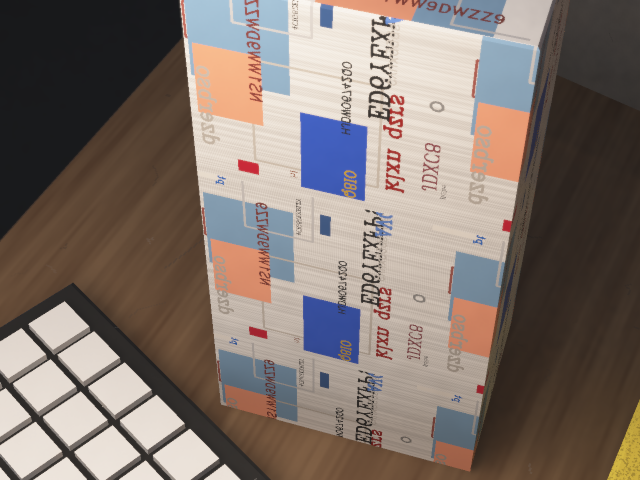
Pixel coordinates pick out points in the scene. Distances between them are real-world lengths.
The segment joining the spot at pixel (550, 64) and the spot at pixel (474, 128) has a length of 4.2 centimeters.
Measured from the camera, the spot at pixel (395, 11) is 31.2 centimeters away.
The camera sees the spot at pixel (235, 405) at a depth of 45.9 centimeters.
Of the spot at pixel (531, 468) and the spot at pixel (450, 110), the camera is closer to the spot at pixel (450, 110).
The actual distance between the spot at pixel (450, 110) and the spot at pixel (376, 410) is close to 14.3 centimeters.
